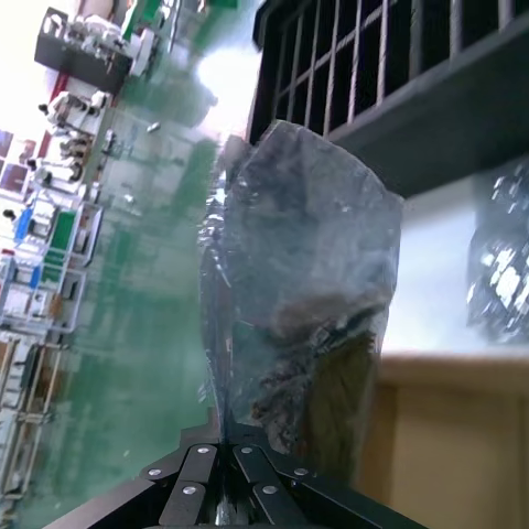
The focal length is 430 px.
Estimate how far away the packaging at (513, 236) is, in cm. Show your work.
Actual size ≈ 16.4 cm
Endpoints: (513, 162), (513, 342)
Size in pixels = 342 − 162 = 180 px
Depth = focal length × actual size ÷ size in pixels = 430 × 16.4 ÷ 180 = 39.2 cm
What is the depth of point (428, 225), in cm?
47.9
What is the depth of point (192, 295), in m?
2.993
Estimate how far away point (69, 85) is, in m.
7.427
